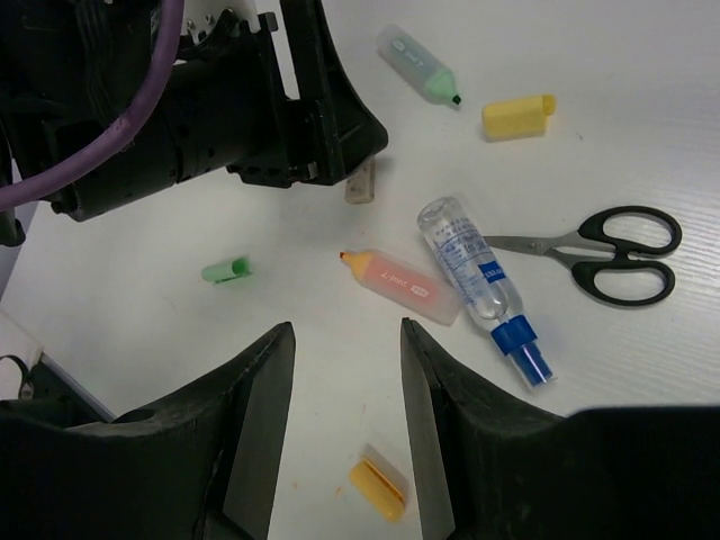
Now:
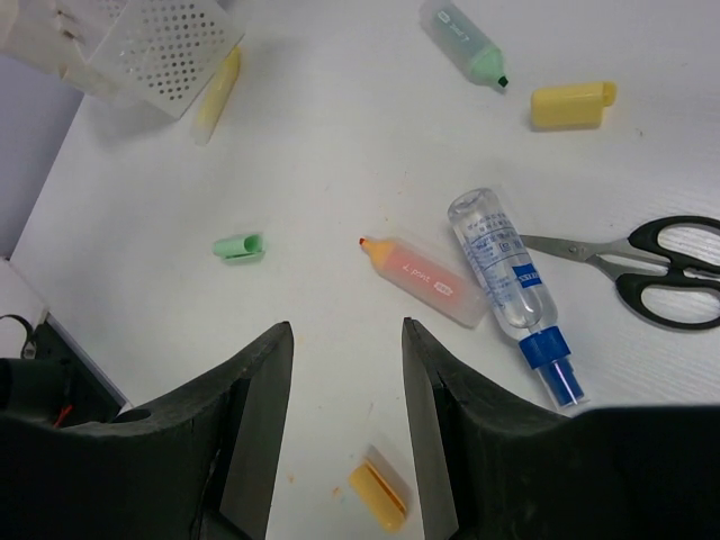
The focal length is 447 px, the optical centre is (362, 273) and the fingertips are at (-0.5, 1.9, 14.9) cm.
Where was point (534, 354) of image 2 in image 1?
[505, 342]
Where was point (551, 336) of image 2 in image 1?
[518, 324]
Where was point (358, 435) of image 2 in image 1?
[355, 436]
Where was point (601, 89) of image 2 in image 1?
[541, 101]
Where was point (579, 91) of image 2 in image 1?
[523, 104]
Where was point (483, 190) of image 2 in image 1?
[447, 199]
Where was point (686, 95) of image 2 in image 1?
[614, 101]
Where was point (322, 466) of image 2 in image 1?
[323, 469]
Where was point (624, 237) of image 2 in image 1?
[575, 230]
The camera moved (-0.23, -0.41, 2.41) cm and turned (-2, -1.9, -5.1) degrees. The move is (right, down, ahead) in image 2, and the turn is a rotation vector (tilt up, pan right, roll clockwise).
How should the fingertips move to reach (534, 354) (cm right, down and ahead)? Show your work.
In image 1: (505, 342)
Lens distortion: small, but the shift is too small to rely on once the turn is undone
Estimated depth ≈ 22.9 cm
Right of the camera = (x - centre x) · depth / focal length = (534 - 362) · 22.9 / 447 = 8.8 cm
Down from the camera = (y - centre y) · depth / focal length = (354 - 273) · 22.9 / 447 = 4.1 cm
Offset = (right, down, depth) - fingertips = (8.8, 4.1, 22.9) - (-0.5, 1.9, 14.9) = (9.3, 2.2, 8.0) cm
Would the fingertips close on that exact spot? no
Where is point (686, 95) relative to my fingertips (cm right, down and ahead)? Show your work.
In image 1: (614, 101)
Lens distortion: small
With the camera's turn undone = (614, 101) rotated by (2, 1.9, 5.1) degrees = (653, 104)
Shift in x = 653 - 686 = -33 px
Pixels from centre = 653 - 362 = 291 px
Depth = (focal length · move right - pixels from centre · move ahead) / shift = (447 · (-0.23) - 291 · 2.41) / (-33) = (-102.81 - 701.31) / (-33) = -804.12 / (-33) = 24.4 cm
Right of the camera ≈ 18.0 cm
Down from the camera ≈ -9.9 cm
Offset = (right, down, depth) - fingertips = (18.0, -9.9, 24.4) - (-0.5, 1.9, 14.9) = (18.5, -11.8, 9.5) cm
Would the fingertips close on that exact spot? no
